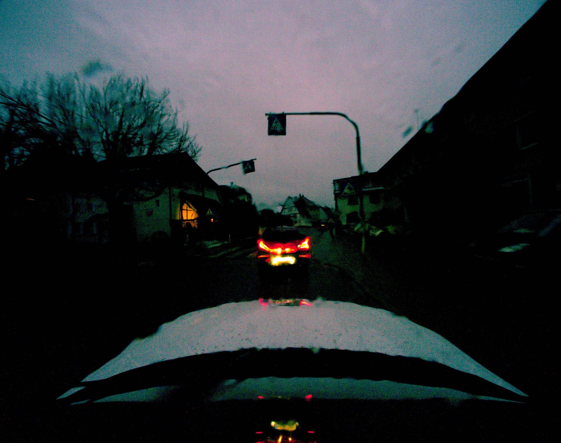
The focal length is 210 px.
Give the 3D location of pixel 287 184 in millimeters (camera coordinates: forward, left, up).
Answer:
(6417, -108, 1086)

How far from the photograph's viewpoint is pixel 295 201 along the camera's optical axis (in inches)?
3016

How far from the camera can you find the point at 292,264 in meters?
6.26

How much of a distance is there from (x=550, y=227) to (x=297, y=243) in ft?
17.3

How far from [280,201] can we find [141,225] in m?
20.8

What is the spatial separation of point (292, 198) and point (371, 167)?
6745 centimetres

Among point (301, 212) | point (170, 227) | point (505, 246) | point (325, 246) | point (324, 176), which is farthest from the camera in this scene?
point (301, 212)

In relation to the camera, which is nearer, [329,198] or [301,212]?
[329,198]

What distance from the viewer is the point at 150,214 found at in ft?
69.4

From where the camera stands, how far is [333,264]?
754 centimetres

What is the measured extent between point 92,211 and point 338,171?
1039 inches

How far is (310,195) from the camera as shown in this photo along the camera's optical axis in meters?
9.03

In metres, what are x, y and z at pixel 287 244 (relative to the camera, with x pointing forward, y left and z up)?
(6.40, -0.11, -0.73)

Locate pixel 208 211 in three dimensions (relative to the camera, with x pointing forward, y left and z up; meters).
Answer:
(17.58, 6.39, 0.76)

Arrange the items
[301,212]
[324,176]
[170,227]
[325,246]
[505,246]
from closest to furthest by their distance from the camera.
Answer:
[505,246]
[324,176]
[325,246]
[170,227]
[301,212]

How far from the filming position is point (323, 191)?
30.0 ft

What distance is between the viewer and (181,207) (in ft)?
73.5

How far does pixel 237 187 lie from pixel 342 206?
104 feet

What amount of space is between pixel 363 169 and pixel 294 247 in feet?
15.7

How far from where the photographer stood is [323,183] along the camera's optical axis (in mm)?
9150

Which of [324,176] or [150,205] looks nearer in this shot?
[324,176]

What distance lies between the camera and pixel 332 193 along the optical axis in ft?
29.9
